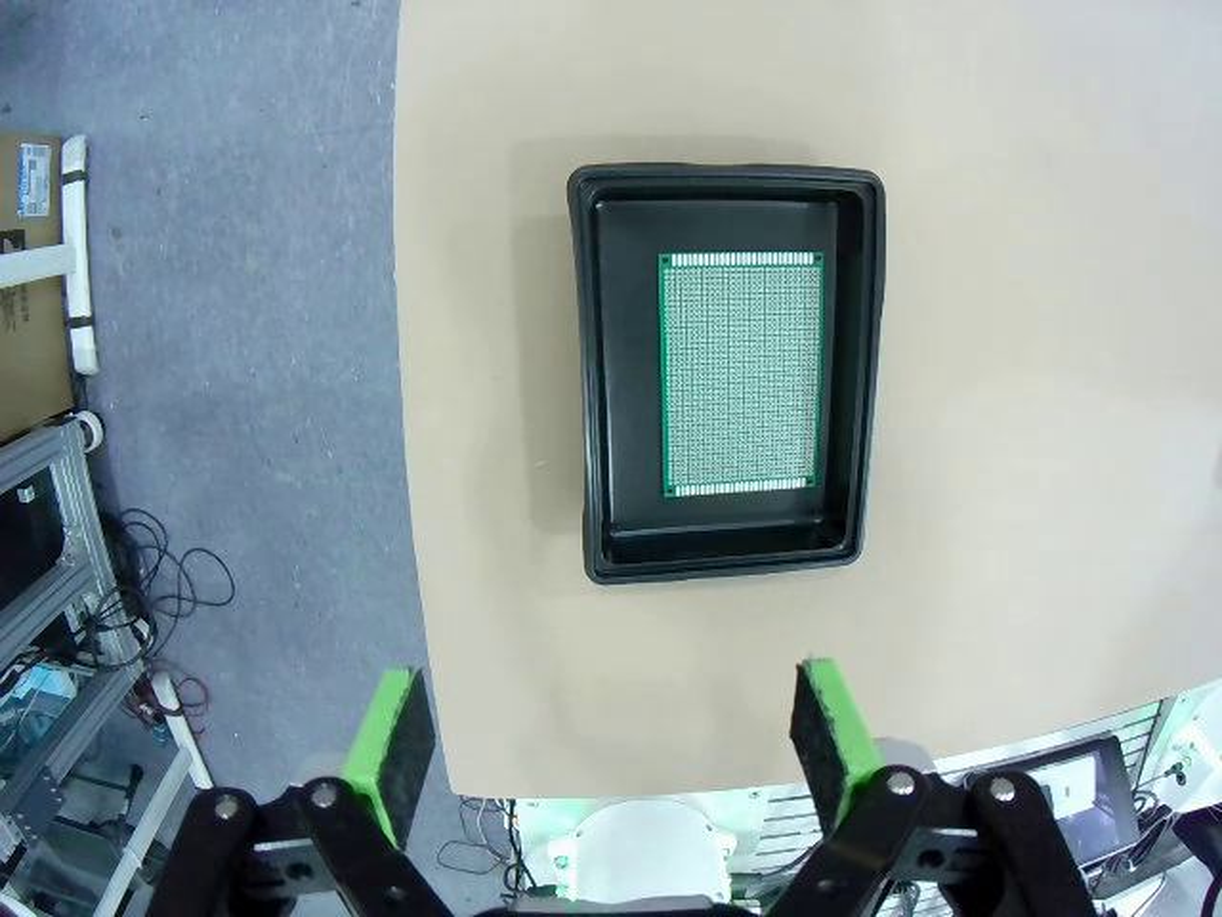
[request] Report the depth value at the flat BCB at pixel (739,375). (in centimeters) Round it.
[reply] 32 cm
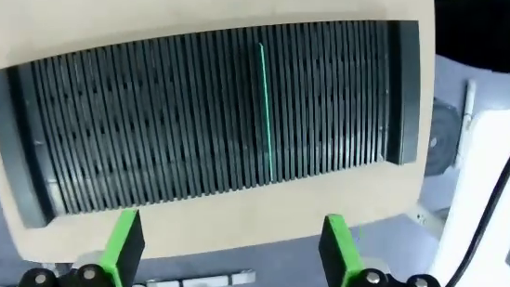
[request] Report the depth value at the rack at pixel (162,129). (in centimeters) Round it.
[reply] 34 cm
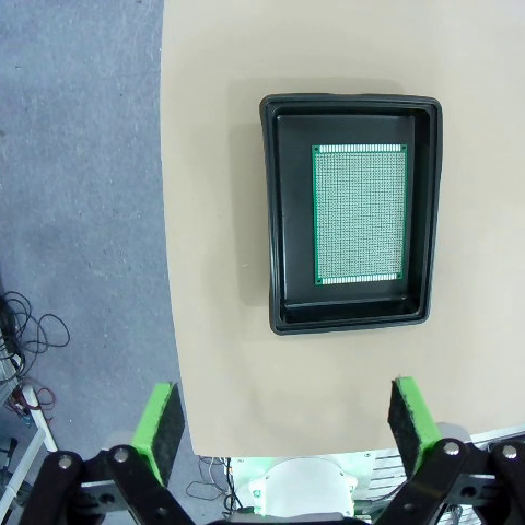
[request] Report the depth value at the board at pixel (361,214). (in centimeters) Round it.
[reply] 32 cm
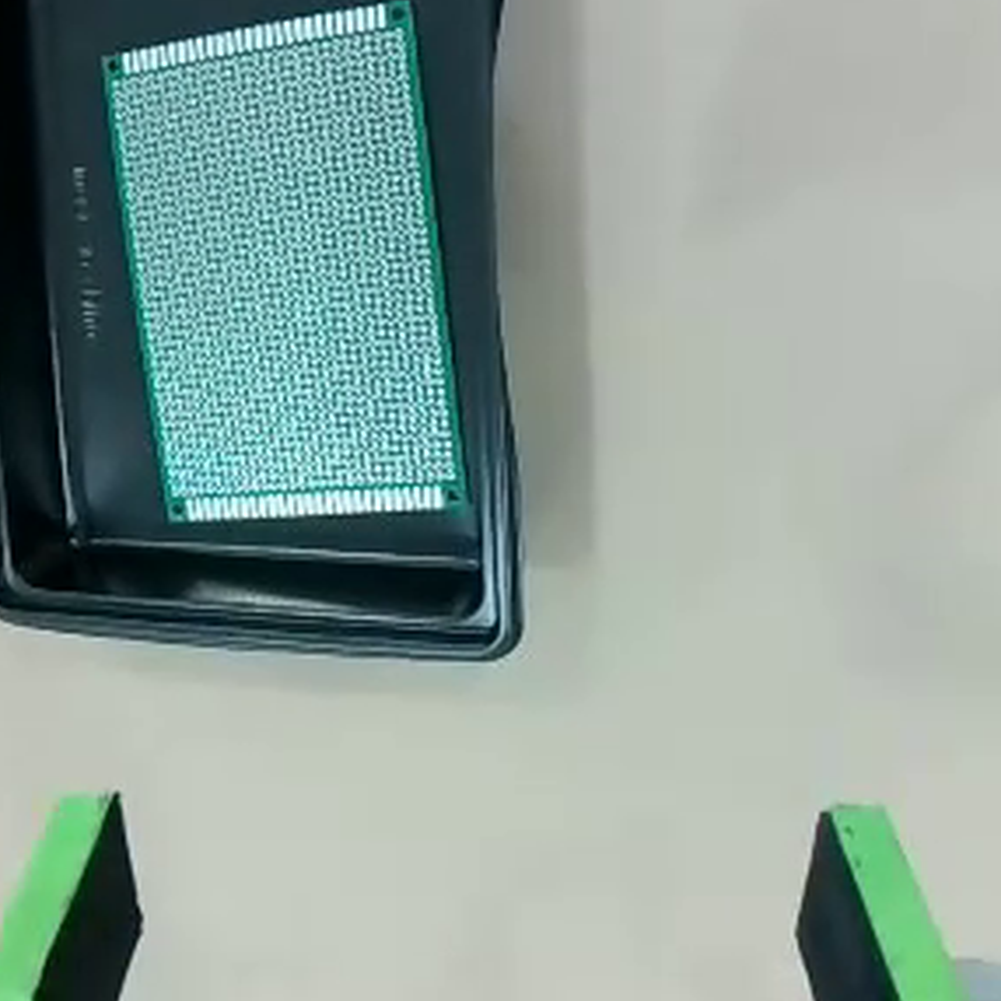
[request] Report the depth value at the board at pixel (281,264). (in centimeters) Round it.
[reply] 30 cm
